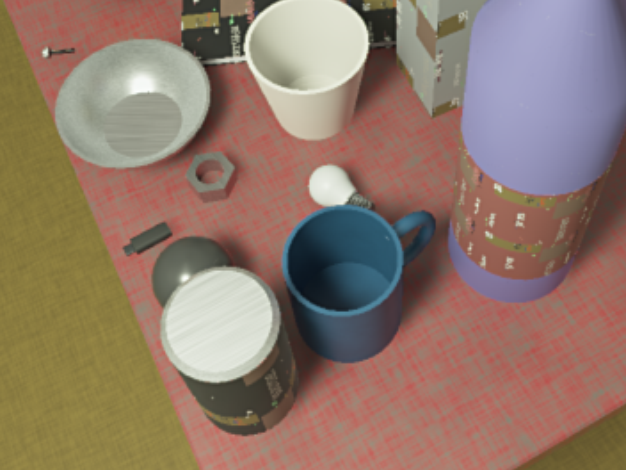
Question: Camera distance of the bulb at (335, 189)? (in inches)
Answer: 25.5 inches.

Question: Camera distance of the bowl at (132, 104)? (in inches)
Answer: 28.4 inches.

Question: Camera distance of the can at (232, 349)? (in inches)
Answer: 19.8 inches.

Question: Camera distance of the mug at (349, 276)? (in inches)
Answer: 25.3 inches.

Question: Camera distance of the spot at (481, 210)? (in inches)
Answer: 21.2 inches.

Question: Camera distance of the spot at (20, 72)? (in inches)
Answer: 64.8 inches.

